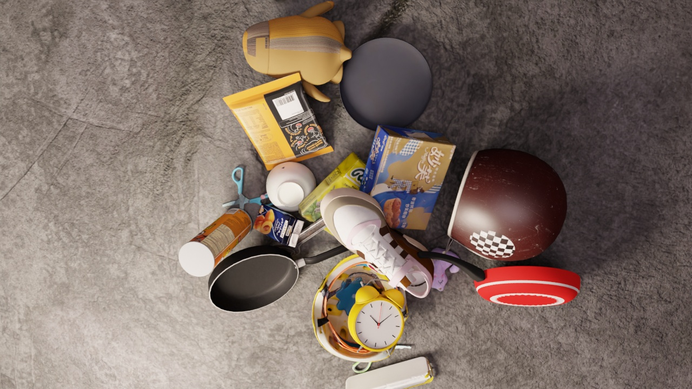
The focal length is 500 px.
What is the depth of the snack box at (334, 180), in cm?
108.6
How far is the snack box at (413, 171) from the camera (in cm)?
103.5
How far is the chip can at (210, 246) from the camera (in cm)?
107.3
